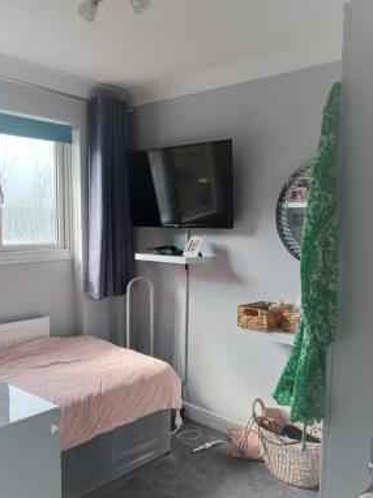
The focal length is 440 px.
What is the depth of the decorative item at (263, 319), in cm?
253.8
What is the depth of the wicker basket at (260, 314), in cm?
253.8
